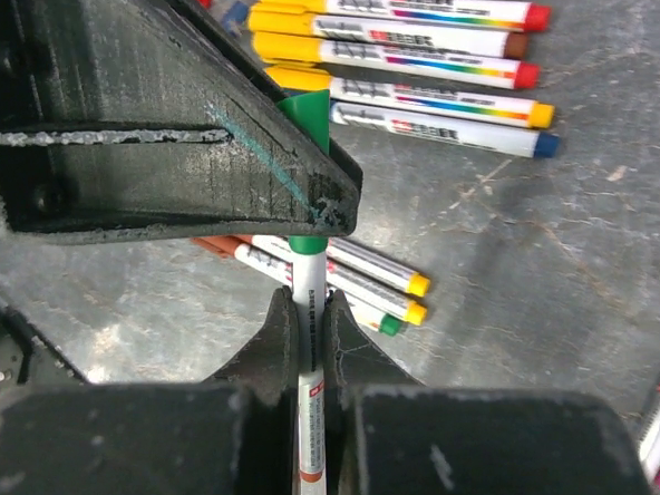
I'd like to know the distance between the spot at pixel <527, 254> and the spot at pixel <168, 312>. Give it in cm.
22.1 cm
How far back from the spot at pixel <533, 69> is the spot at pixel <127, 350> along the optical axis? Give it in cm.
13.8 cm
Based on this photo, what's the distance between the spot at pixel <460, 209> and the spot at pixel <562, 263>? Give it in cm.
4.7 cm
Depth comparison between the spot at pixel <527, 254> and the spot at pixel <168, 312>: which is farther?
the spot at pixel <168, 312>
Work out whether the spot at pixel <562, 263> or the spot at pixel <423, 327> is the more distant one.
the spot at pixel <423, 327>
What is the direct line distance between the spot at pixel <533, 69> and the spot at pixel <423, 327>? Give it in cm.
11.9 cm
